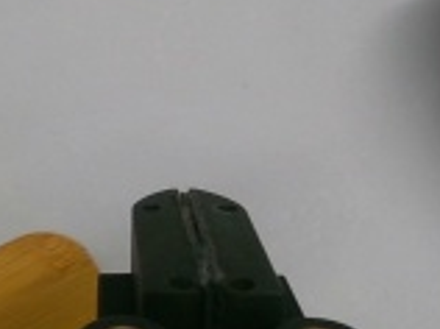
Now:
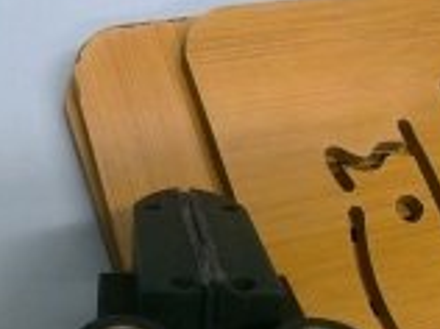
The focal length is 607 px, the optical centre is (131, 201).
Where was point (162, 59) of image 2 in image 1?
out of view
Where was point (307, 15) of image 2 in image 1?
out of view
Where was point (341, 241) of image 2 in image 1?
out of view
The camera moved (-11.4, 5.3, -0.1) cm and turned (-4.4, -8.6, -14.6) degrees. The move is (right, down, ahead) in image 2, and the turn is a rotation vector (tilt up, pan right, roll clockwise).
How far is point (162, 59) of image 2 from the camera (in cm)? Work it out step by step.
In image 1: out of view, so can't triangulate
Depth ≈ 13.5 cm
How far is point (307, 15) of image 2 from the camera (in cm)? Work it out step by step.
In image 1: out of view, so can't triangulate
Depth ≈ 14.2 cm
